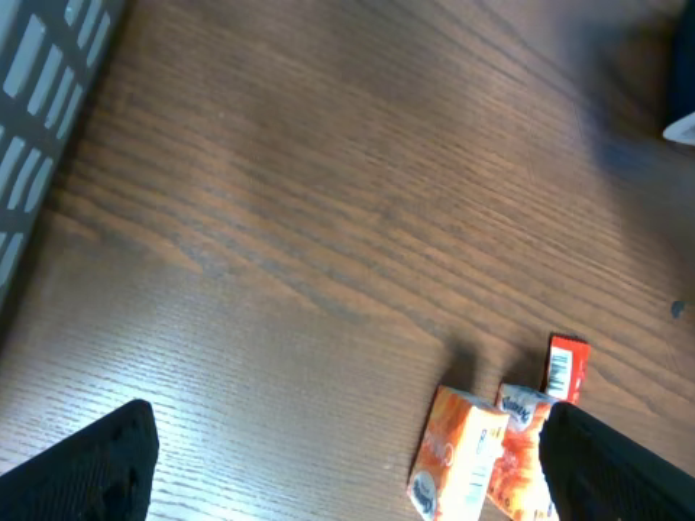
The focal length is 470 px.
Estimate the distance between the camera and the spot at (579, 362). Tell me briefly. Close to 12.9 inches.
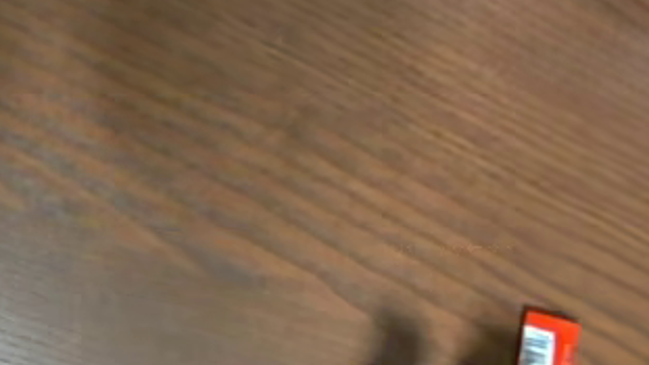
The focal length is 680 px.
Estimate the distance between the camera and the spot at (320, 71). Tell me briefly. Close to 12.1 inches.
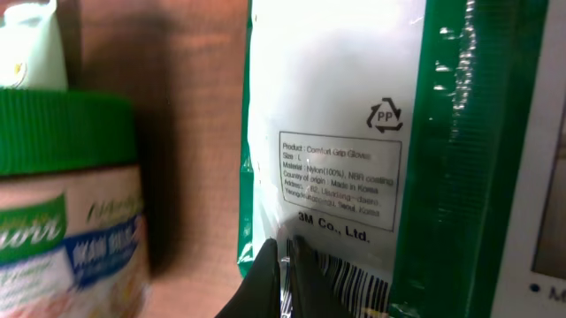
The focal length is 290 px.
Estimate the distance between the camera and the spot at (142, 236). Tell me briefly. Close to 4.2 inches.
